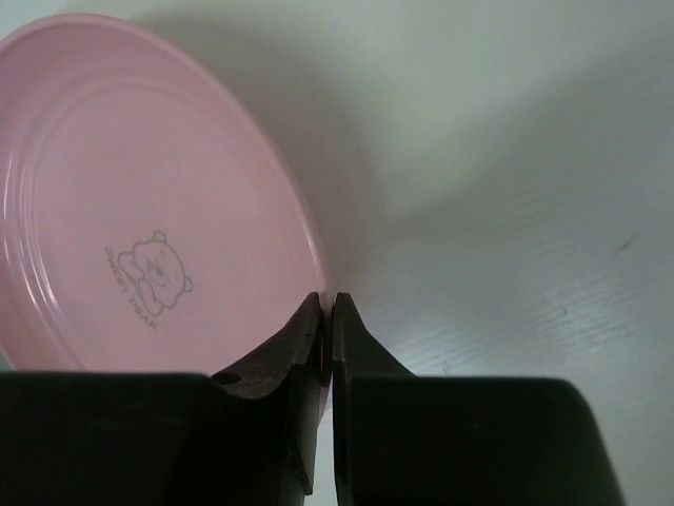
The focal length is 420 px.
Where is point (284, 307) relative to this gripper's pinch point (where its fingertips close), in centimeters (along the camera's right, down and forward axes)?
(-2.0, 0.5, 2.3)

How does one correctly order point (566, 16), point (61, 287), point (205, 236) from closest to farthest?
point (566, 16)
point (205, 236)
point (61, 287)

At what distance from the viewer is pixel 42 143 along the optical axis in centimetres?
18.7

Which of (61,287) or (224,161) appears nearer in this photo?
(224,161)

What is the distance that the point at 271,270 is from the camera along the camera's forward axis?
0.561ft

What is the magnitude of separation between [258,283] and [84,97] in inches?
4.17

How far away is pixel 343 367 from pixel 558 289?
4.48 inches

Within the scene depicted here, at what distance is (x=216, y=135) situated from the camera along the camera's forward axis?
0.162 meters

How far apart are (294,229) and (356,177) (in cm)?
3.2

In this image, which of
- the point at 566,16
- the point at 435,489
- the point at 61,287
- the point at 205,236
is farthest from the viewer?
the point at 61,287

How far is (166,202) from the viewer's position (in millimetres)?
179

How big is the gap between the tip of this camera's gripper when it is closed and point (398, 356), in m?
0.051

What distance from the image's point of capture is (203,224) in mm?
176

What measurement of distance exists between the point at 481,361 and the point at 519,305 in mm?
29

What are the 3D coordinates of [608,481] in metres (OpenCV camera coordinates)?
(0.019, 0.017, 0.029)

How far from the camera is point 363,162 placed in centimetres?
16.4

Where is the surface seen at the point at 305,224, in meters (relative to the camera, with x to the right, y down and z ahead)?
(-0.016, -0.010, 0.160)

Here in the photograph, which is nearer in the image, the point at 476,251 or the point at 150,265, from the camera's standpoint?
the point at 476,251

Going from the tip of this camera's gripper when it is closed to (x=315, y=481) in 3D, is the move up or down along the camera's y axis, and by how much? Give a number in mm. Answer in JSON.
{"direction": "down", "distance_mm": 38}

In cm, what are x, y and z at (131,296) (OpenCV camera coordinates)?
(-10.5, 2.3, 20.0)

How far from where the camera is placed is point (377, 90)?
157mm

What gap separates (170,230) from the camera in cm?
18.3

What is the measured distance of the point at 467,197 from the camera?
0.159m

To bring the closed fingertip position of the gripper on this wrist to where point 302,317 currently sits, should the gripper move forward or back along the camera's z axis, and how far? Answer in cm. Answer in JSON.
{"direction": "back", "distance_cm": 3.4}

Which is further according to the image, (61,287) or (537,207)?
(61,287)

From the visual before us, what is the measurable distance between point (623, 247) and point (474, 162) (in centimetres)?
6.3

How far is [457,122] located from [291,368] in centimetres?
11.4
